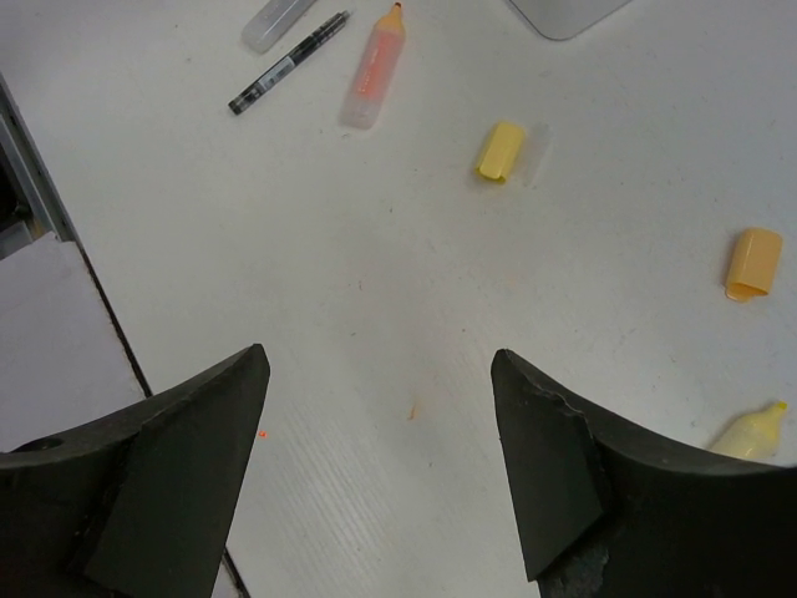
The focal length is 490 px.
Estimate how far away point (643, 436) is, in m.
0.083
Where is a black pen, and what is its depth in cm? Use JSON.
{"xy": [333, 25], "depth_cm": 36.3}
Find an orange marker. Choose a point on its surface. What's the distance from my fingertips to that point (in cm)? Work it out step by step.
Where the fingertips would meet: at (378, 360), depth ≈ 14.9 cm
Orange marker: at (371, 81), depth ≈ 34.4 cm
Ahead = object depth − fingertip depth = 34.4 − 14.9 = 19.5 cm
Right of the fingertips ≈ -1.3 cm
Down from the fingertips ≈ -17.6 cm
Straight-line distance = √(ahead² + right² + down²) = √(19.5² + (-1.3)² + (-17.6)²) = 26.3 cm
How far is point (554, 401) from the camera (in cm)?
10.1
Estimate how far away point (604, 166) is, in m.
0.332
